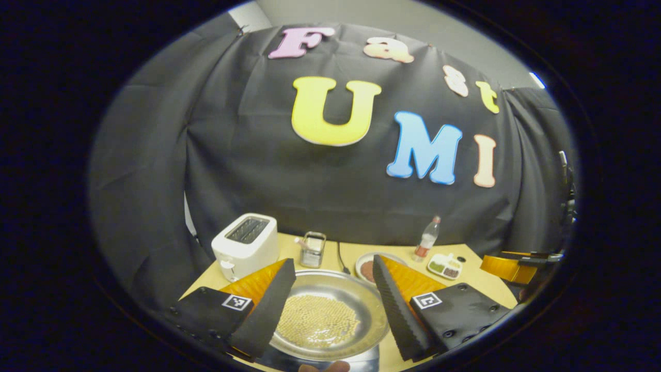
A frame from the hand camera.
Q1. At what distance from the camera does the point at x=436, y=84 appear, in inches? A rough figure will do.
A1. ~20 inches

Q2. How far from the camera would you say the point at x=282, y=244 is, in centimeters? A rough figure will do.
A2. ~61 centimeters

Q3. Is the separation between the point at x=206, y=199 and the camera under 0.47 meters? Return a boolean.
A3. false

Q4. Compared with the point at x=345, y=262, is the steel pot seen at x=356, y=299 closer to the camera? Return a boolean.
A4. true

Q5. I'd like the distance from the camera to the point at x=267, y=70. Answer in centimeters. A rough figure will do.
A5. ~52 centimeters

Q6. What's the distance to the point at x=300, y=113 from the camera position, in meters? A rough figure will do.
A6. ~0.58 meters

